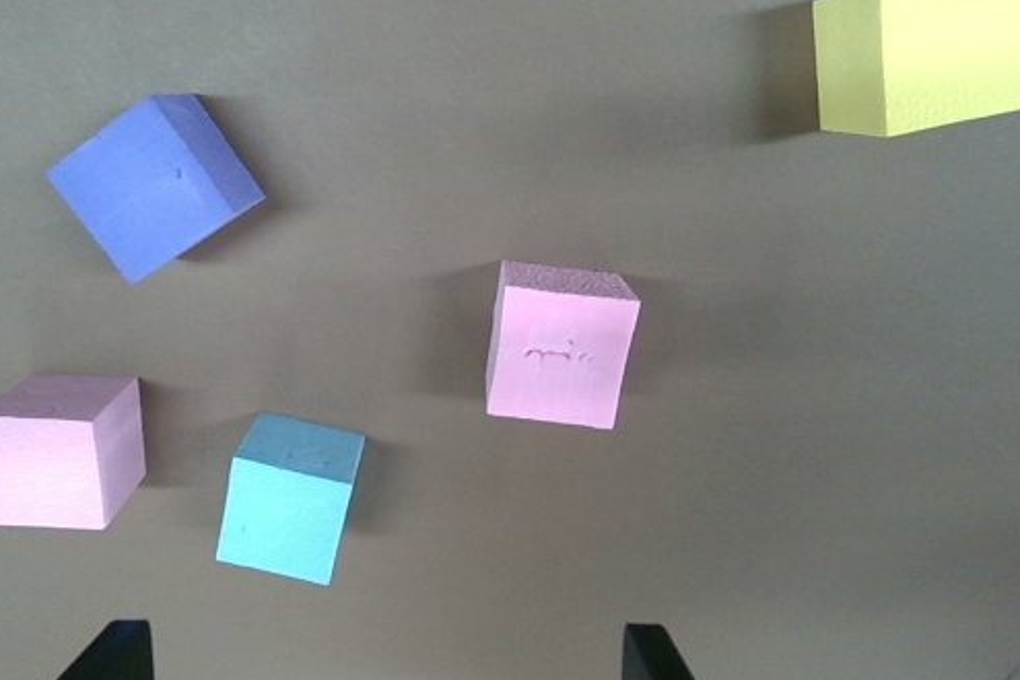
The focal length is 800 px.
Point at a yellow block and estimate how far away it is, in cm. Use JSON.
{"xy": [928, 50], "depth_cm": 31.8}
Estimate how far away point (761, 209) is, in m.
0.401
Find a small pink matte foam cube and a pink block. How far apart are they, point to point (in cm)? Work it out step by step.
Small pink matte foam cube: pixel (56, 442), depth ≈ 38.3 cm
Pink block: pixel (565, 322), depth ≈ 36.1 cm
Gap in the image plane ≈ 24.8 cm
Depth gap = 38.3 − 36.1 = 2.2 cm
Straight-line distance = √(gap in the image plane² + depth gap²) = √(24.8² + 2.2²) = 24.9 cm
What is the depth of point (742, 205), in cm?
40.1
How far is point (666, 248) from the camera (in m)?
0.409
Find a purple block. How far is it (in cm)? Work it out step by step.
Position in the image: (157, 182)
Edges: (88, 228), (222, 136)
Apparent span = √((222 − 88)² + (228 − 136)²) = 163 px
Actual span ≈ 7.6 cm
Depth = focal length × actual span ÷ apparent span = 800 × 7.6 ÷ 163 = 37.3 cm
